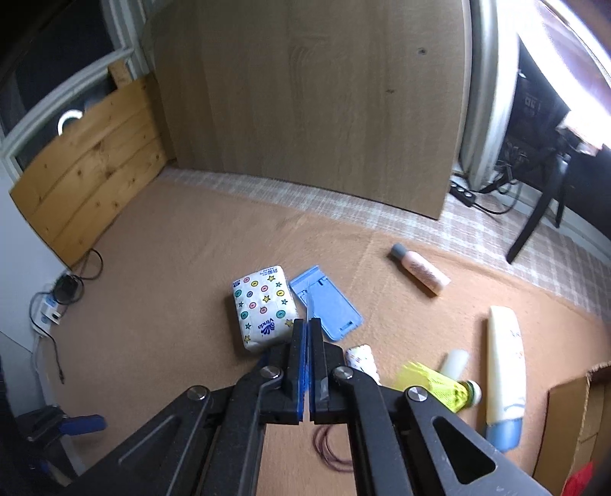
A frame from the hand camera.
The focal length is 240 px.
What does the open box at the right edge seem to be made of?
Cardboard
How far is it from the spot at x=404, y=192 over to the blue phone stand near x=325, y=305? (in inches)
7.0 inches
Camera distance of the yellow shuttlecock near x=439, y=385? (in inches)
5.4 inches
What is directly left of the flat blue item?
The white pack with colorful dots is directly left of the flat blue item.
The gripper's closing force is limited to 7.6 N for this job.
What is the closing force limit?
The closing force limit is 7.6 N.
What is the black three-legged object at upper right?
A tripod
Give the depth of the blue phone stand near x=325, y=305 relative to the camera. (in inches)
8.9 inches
